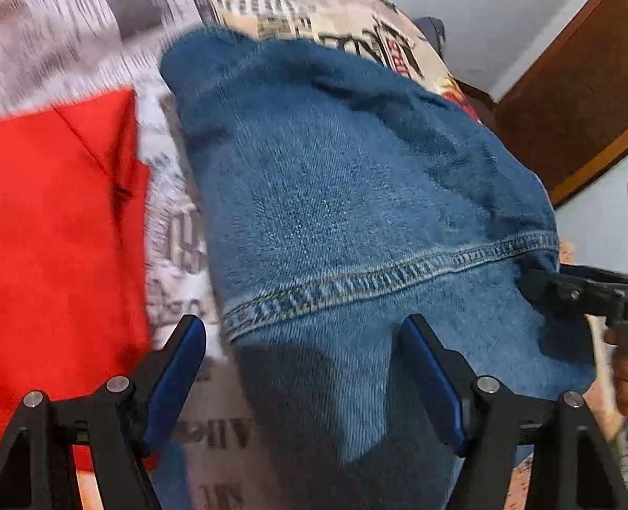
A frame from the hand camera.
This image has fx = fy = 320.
> What distance is the spot at pixel column 163, row 87 from the camera at (mm)?
228 millimetres
> Estimate the distance between the camera and the spot at pixel column 140, row 155. In mm, please.
215 millimetres
> Which has more distance from the camera: the spot at pixel column 46, row 357 or the spot at pixel column 432, row 136?
The spot at pixel column 432, row 136
> Tell me if the spot at pixel column 252, row 348 is farther away than the spot at pixel column 534, row 243. (yes/no)
No
> What depth does the camera see the spot at pixel column 276, row 207 at (mm)?
134 millimetres
> How far is the spot at pixel column 432, row 136 to the spot at pixel column 534, row 243 (mm)?
92 millimetres
> I want to know how far the spot at pixel column 276, row 207 is from the spot at pixel column 46, row 357. In mm, please.
144 millimetres
